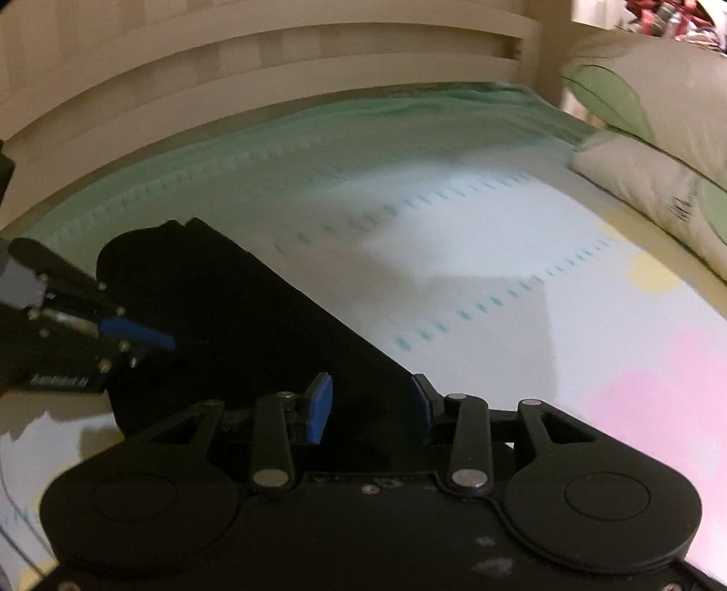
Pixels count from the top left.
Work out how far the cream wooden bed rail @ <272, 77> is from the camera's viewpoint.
about 49.4 cm
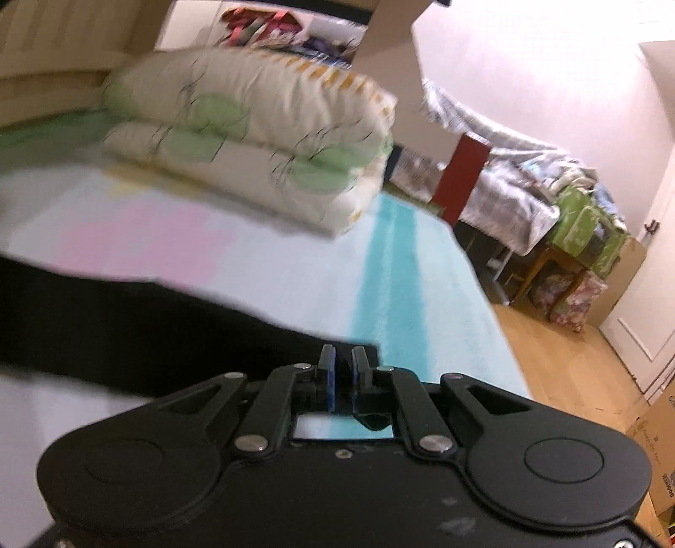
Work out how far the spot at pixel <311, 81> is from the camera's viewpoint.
about 50.2 cm
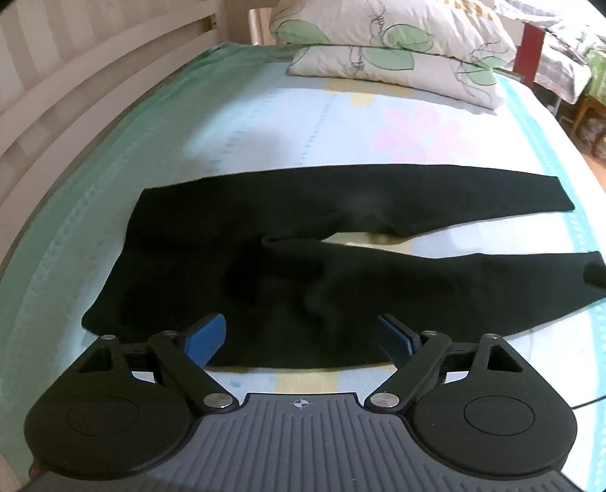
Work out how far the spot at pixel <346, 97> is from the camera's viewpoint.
about 58.3 cm
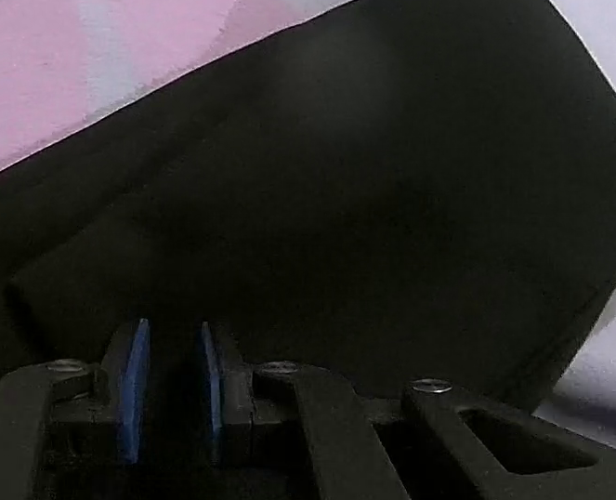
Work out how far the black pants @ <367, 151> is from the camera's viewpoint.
about 16.8 cm
